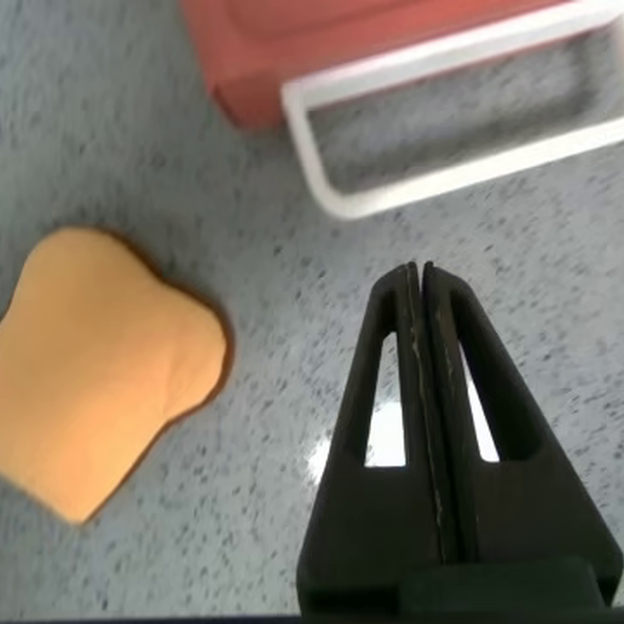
### Poking the white handle so it moves toward the image's vertical centre line: right or left side?
1: left
2: right
2

### Which side, right or left, should the arm veer to avoid clipping the white handle?
1: right
2: left
2

